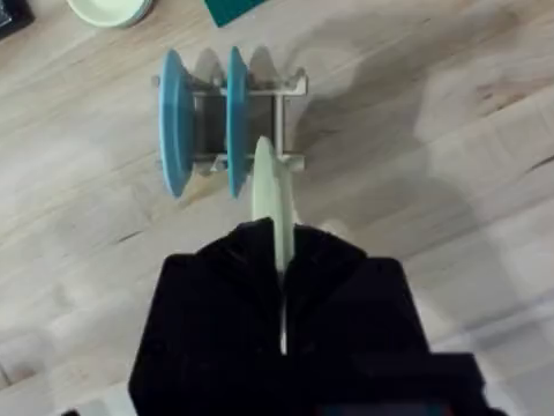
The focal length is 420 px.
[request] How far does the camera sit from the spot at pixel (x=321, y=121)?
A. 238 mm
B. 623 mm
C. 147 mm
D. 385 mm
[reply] D.
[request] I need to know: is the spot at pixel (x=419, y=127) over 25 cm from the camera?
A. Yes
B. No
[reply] A.
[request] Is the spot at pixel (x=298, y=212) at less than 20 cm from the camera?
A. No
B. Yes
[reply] A.
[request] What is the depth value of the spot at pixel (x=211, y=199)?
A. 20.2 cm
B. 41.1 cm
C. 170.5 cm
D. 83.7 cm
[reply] B.
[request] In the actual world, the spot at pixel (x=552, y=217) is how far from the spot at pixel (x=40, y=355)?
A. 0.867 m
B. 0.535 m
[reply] B.
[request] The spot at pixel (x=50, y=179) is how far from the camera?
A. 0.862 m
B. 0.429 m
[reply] B.
